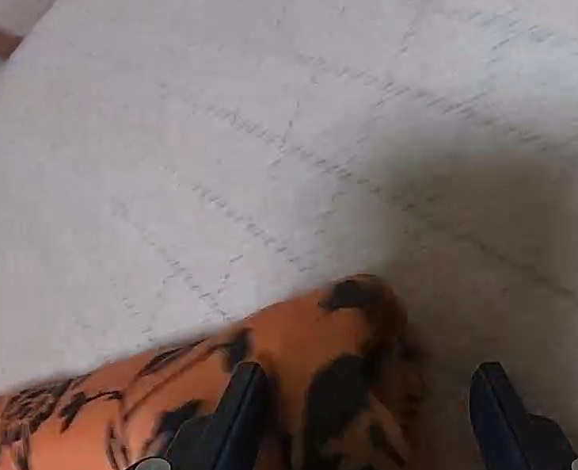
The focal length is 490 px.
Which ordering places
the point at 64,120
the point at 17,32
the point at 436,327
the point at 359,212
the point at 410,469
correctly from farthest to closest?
the point at 17,32, the point at 64,120, the point at 359,212, the point at 436,327, the point at 410,469

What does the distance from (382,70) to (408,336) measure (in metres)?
0.091

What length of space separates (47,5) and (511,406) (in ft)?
2.035

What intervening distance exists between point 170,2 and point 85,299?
0.610 ft

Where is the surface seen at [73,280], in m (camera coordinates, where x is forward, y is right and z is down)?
(0.264, -0.126, 0.025)

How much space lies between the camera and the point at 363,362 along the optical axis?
117 mm

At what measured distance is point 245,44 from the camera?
0.217 m

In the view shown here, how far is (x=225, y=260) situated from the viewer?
18.8 centimetres

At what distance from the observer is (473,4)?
14.6cm

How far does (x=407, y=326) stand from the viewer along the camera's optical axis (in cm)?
13.6

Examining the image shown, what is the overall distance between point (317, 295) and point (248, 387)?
3.5 cm

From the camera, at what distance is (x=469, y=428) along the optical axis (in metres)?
0.119

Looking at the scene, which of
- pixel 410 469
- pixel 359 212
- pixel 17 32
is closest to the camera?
pixel 410 469

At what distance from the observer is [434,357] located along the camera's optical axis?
13.0cm

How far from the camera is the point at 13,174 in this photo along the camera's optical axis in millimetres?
389

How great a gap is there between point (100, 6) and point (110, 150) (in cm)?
18.3

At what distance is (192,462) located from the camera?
8.6cm

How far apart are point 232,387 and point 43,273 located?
0.235 m

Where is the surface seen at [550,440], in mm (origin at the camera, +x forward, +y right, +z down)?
(78, 49, 39)

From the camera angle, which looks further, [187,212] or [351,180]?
[187,212]

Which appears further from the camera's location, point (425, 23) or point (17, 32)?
point (17, 32)

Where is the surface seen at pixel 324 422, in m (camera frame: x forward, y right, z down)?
(0.112, 0.008, 0.045)
